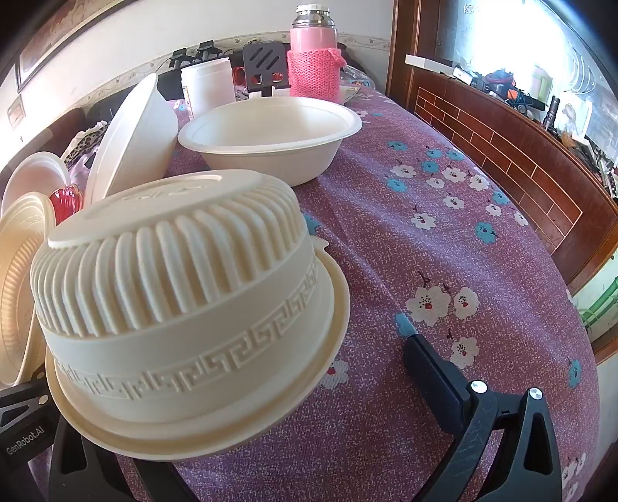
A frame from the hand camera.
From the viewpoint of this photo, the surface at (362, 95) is 37 centimetres away.
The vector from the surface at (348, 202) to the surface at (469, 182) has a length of 14 centimetres.
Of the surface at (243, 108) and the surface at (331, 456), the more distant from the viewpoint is the surface at (243, 108).
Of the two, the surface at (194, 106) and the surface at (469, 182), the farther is the surface at (194, 106).
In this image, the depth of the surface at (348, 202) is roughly 17 centimetres.
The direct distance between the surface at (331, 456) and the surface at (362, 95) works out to 53 centimetres.
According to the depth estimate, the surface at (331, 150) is 15 centimetres from the camera.
